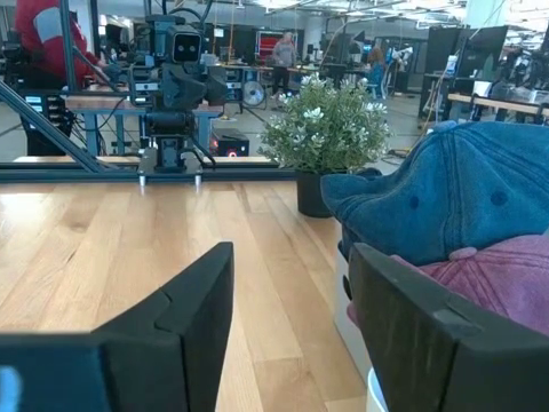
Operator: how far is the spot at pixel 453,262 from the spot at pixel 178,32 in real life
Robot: 51.6cm
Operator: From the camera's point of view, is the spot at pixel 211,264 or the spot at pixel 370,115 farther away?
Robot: The spot at pixel 370,115
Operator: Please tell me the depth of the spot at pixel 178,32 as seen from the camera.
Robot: 56.6cm
